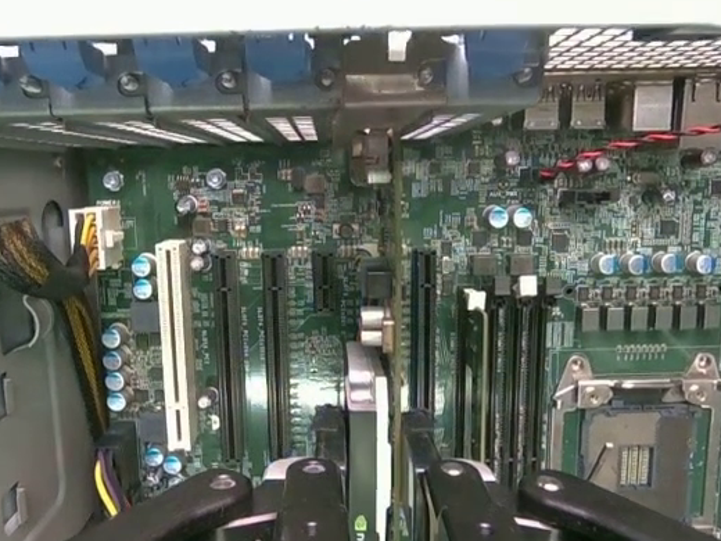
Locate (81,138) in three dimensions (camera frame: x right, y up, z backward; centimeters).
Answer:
(-8.6, 4.1, -16.3)

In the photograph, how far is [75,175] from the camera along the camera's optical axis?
0.709 ft

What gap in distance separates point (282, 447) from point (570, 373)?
0.129 metres

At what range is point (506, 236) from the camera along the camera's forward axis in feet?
0.756

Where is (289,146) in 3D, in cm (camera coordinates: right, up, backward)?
(-2.9, 5.1, -22.0)

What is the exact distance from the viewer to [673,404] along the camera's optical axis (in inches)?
9.63

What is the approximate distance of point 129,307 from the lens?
22.6 centimetres

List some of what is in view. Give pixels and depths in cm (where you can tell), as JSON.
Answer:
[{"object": "gpu", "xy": [366, 400]}, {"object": "metal-framed processor socket", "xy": [631, 426], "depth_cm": 24.5}, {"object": "green motherboard", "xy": [298, 211], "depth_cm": 22.4}]

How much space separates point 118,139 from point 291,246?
80mm

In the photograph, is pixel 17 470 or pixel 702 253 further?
pixel 702 253

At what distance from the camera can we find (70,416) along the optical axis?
214 millimetres

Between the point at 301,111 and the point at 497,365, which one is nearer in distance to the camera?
the point at 301,111

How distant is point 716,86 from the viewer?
0.641ft

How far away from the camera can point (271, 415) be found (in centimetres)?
23.7

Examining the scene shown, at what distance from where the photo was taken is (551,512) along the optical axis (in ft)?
0.320

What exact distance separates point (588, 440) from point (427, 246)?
0.113 metres

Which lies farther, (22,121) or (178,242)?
(178,242)

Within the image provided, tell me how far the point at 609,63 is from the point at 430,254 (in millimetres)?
92
